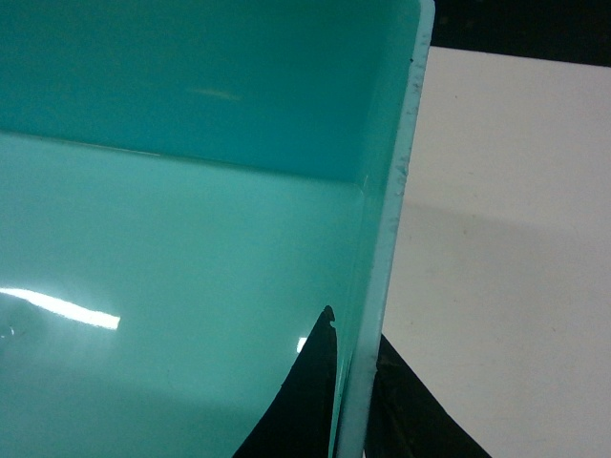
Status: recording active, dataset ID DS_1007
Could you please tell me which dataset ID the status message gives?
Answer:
DS_1007
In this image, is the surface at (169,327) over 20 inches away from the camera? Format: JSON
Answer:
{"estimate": false}
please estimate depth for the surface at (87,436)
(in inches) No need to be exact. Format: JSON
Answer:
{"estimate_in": 6}
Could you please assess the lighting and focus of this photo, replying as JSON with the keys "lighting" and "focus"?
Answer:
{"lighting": "dim overall, with a few bright reflections", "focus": "somewhat soft"}
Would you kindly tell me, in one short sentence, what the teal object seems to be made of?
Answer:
It seems to be made of smooth, slightly glossy plastic.
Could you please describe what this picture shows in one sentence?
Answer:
It is a close-up view into a smooth teal container with a raised rim, resting beside a pale surface, with dark pointed gripper tips at the bottom edge.
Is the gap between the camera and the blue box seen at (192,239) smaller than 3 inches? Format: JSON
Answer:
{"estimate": false}
